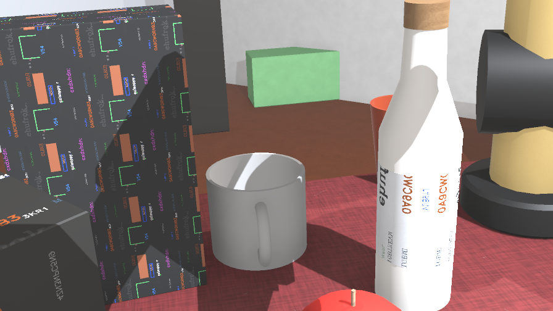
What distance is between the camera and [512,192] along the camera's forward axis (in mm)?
571

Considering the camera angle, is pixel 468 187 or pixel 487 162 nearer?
pixel 468 187

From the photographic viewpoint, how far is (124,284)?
0.485 m

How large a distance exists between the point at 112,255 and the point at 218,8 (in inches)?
93.23

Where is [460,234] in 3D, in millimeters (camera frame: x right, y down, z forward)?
(175, 75, 570)

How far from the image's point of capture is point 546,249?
53.9cm

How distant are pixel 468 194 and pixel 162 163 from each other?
310mm

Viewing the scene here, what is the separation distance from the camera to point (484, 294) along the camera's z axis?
48.0cm

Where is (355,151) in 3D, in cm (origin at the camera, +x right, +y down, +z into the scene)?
(34.4, -1.8, 262.0)

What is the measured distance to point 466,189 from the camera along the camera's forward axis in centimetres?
59.5

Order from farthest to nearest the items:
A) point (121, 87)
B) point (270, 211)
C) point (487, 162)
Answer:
point (487, 162)
point (270, 211)
point (121, 87)

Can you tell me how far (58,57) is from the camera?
411 mm

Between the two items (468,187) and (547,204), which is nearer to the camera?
(547,204)

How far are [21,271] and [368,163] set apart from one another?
7.466ft

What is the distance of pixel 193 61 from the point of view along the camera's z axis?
9.117 ft

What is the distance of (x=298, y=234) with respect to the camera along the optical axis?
0.534 meters

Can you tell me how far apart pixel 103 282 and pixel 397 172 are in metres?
0.247

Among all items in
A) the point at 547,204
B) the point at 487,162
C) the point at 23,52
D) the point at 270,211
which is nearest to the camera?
the point at 23,52

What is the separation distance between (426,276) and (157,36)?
0.264 metres

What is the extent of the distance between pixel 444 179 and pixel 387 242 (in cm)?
6.7

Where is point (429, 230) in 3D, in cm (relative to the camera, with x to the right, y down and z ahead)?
(11.1, 5.4, 43.3)

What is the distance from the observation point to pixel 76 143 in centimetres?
43.4
